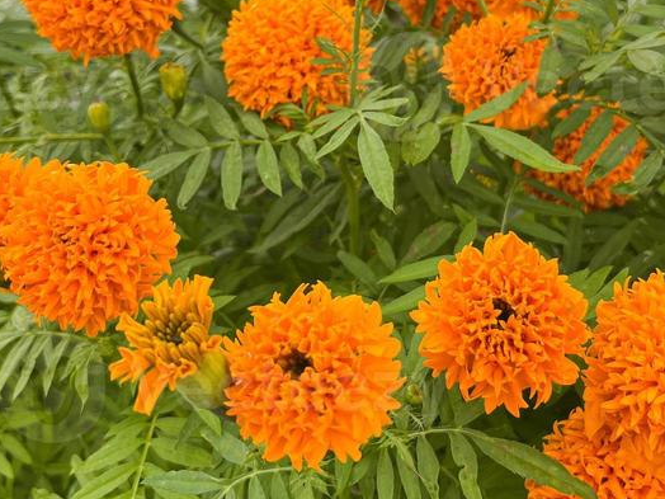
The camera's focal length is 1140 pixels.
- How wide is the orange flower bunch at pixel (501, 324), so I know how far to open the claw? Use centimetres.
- approx. 6.7 centimetres
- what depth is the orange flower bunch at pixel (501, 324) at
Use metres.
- approx. 0.451 metres
